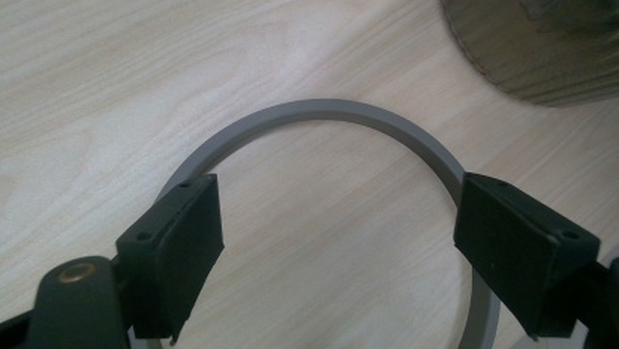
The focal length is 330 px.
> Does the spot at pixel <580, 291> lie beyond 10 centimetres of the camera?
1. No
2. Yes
1.
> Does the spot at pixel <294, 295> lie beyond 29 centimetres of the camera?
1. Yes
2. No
2.
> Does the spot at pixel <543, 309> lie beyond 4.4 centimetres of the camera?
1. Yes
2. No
1.
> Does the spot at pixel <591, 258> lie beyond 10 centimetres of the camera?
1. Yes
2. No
2.
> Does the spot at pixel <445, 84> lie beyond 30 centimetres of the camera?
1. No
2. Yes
1.
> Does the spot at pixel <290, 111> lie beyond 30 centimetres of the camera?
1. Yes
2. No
2.
